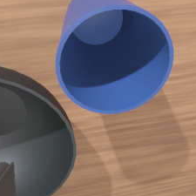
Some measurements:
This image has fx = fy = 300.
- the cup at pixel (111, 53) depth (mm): 287
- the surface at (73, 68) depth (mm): 245
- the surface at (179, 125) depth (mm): 387
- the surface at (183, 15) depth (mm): 304
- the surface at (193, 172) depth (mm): 442
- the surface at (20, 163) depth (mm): 348
